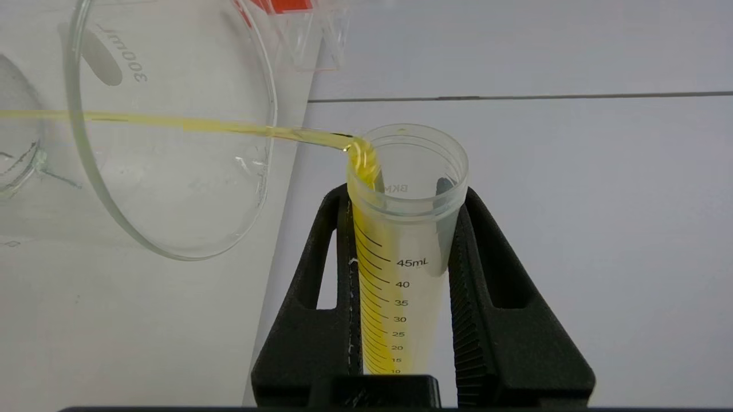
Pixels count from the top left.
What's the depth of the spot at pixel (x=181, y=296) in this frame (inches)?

9.7 inches

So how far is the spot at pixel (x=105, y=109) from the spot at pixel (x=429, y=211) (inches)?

7.1 inches

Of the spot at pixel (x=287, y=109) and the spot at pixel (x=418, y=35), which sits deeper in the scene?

the spot at pixel (x=418, y=35)

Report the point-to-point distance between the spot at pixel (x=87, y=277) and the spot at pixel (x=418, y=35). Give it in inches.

16.4 inches

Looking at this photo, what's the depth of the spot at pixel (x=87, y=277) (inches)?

7.1 inches

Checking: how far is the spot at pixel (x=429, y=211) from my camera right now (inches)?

3.9 inches

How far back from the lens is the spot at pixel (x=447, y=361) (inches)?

12.5 inches

